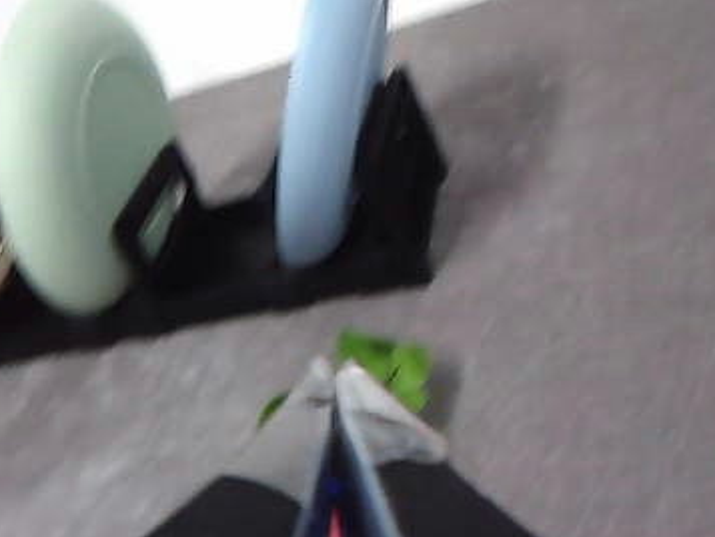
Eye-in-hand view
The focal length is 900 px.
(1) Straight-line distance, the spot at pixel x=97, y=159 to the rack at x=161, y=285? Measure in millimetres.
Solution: That's roughly 95 mm.
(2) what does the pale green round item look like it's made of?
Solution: It looks like smooth plastic or glazed ceramic.
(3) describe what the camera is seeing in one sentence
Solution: A blurry wrist-camera view of gripper fingertips near a small bright green object on a grayish surface, with a black rack holding a pale green and a light blue dish behind it.
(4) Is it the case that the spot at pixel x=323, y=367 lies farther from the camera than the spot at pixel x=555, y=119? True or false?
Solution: false
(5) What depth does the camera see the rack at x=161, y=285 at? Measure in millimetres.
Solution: Depth: 546 mm.
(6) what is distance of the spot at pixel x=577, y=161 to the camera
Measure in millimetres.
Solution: 520 mm from the camera.
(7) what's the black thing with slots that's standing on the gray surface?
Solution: a dish rack
